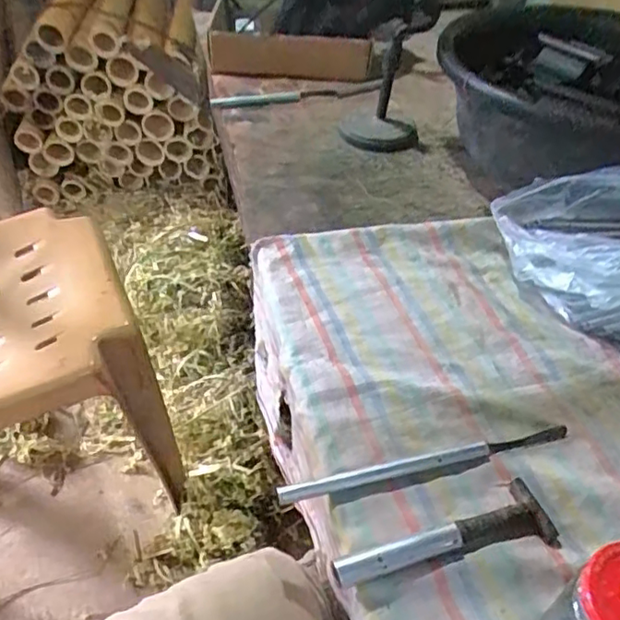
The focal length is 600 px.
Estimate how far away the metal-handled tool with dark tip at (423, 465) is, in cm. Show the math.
Opposite edges: (278, 497), (567, 429)
True span across the view ≈ 22.7 cm
Span in pixels = √((567 − 278)² + (497 − 429)²) = 297 px
Depth = focal length × true span / span in pixels = 600 × 22.7 / 297 = 45.9 cm
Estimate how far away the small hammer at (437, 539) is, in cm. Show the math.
Opposite edges: (332, 564), (552, 521)
True span across the view ≈ 15.4 cm
Span in pixels = √((552 − 332)² + (564 − 521)²) = 224 px
Depth = focal length × true span / span in pixels = 600 × 15.4 / 224 = 41.2 cm
